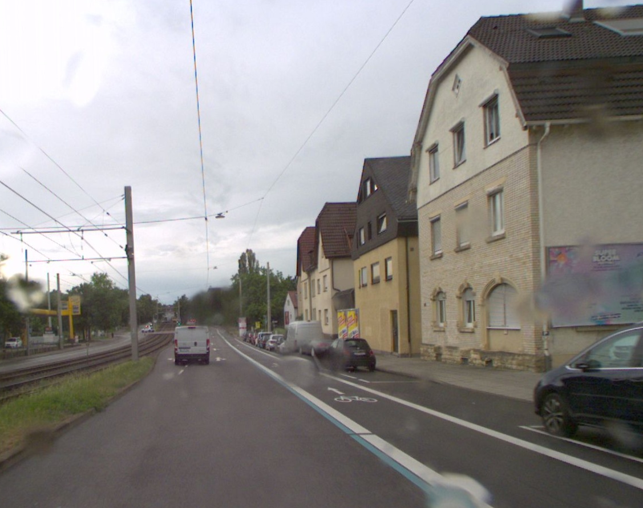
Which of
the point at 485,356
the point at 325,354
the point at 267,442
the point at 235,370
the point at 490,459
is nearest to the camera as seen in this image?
the point at 490,459

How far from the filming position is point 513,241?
2101cm

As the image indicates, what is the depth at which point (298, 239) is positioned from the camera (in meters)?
67.0

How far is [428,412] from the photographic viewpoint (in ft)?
37.1

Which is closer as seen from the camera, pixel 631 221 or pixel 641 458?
pixel 641 458

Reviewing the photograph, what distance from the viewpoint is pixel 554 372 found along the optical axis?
9161mm

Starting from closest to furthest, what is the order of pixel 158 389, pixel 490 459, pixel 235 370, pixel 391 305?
pixel 490 459 → pixel 158 389 → pixel 235 370 → pixel 391 305

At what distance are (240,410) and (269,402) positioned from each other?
1588 mm

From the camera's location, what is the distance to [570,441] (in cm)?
856

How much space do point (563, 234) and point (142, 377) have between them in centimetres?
1494

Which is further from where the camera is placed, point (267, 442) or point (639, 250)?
point (639, 250)

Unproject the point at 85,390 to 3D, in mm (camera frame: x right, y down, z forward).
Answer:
(-5709, 3215, 12283)

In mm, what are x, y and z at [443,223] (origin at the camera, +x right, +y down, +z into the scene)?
(5027, -1177, 26920)

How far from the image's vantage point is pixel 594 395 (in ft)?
27.4

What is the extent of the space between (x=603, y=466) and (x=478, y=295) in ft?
55.0

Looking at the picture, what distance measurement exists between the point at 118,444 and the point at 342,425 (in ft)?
12.8

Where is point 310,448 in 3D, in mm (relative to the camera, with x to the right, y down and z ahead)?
(-181, 2641, 7522)

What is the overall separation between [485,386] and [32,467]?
45.4 ft

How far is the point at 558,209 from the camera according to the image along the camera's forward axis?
65.7ft

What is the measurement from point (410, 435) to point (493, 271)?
14.5 m

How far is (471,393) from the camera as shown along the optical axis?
1553 centimetres

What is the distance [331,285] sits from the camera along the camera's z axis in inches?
2033
